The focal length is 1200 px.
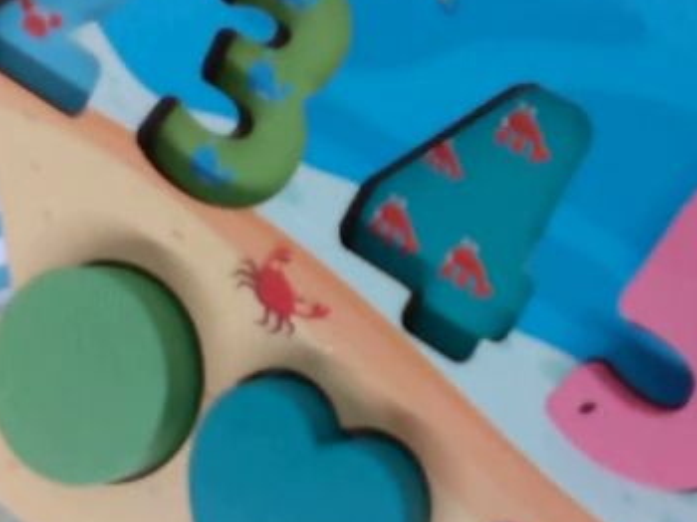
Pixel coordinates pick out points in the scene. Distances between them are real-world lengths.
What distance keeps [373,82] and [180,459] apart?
0.065 meters

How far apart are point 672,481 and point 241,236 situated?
74 millimetres

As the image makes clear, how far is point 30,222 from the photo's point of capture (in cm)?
20.2

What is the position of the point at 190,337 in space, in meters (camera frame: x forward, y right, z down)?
(0.186, -0.024, 0.012)

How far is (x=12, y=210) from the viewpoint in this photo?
0.203 metres

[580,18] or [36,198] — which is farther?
[36,198]

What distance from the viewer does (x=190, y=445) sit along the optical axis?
18.6 centimetres

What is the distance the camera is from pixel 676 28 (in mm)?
157

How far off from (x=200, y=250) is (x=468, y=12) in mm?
55

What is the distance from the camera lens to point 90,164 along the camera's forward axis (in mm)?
196

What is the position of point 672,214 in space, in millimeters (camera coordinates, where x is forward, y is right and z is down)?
(156, 42, -6)

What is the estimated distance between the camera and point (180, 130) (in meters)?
0.191

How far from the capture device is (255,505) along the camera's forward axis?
0.568 ft

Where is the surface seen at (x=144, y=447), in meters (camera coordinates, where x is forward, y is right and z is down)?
(0.182, -0.030, 0.028)

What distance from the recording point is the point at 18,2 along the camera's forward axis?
206 mm

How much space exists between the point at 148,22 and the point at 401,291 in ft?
0.198

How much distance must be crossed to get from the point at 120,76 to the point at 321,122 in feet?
0.119

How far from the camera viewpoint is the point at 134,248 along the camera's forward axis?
0.192 m

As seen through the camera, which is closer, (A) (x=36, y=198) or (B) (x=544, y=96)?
(B) (x=544, y=96)

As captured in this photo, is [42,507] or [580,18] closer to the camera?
[580,18]
